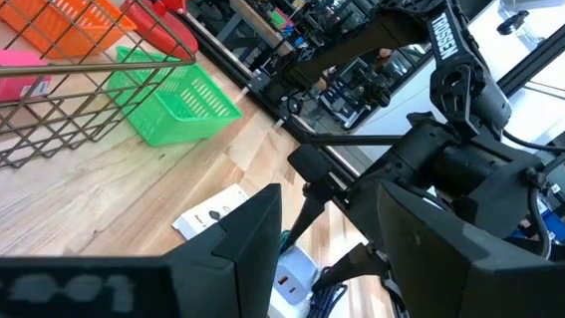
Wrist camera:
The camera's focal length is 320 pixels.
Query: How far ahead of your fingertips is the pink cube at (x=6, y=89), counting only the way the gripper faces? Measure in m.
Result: About 0.153 m, forward only.
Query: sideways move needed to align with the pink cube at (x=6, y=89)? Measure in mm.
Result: Probably 246 mm left.
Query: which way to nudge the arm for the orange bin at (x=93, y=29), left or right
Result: Easy: left.
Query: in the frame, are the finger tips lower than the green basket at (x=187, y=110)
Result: Yes.
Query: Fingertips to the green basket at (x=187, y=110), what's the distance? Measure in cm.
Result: Estimated at 41.8 cm.
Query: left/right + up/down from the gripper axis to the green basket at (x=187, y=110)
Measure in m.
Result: It's 0.185 m left and 0.064 m down.
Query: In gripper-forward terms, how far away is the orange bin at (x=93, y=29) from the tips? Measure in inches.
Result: Estimated 10.5 in.
